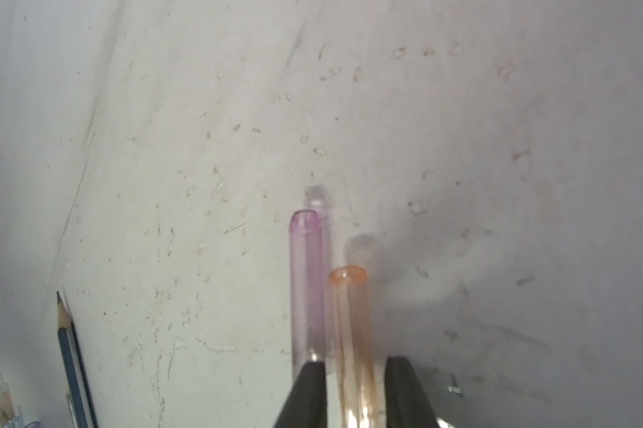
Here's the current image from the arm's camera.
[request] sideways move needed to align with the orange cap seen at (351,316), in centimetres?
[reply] left: 0.1 centimetres
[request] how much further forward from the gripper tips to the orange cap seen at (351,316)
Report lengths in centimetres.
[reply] ~1.0 centimetres
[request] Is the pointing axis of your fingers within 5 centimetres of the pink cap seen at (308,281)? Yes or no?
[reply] yes
